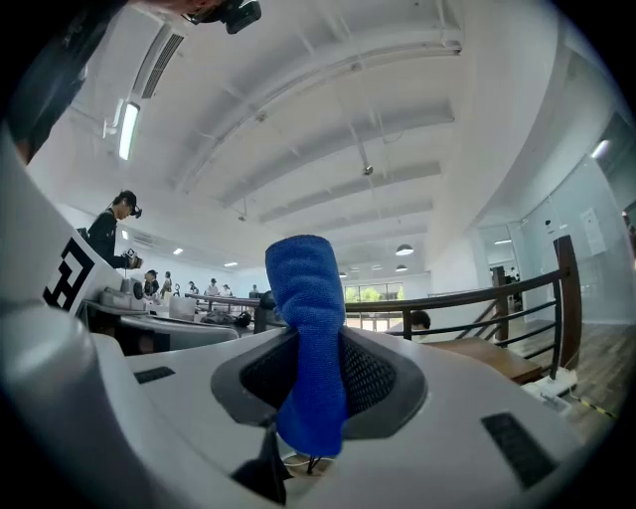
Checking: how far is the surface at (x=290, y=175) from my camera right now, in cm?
308.0 cm
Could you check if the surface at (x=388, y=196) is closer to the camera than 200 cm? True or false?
false
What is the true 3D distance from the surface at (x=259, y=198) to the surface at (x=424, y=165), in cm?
411.7 cm
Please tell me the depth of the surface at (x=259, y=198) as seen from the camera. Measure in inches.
147.8 in
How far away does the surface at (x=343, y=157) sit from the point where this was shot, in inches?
106.9 in
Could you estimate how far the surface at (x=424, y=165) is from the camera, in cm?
265.1 cm
